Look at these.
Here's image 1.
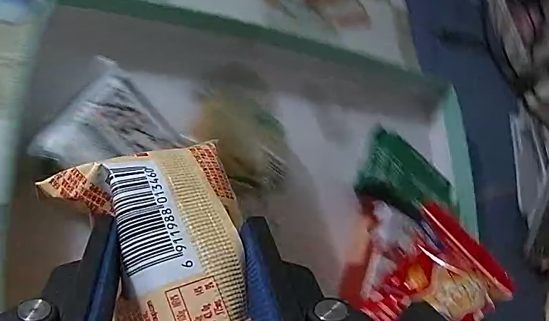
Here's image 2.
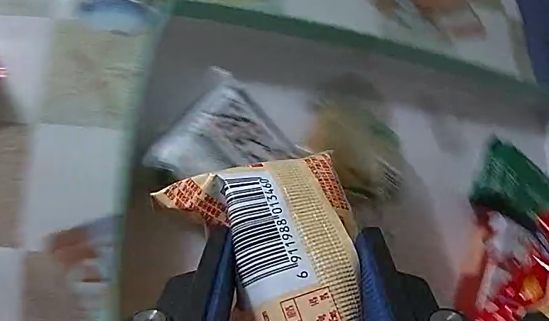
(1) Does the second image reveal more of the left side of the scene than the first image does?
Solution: Yes
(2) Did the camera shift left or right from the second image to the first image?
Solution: Right
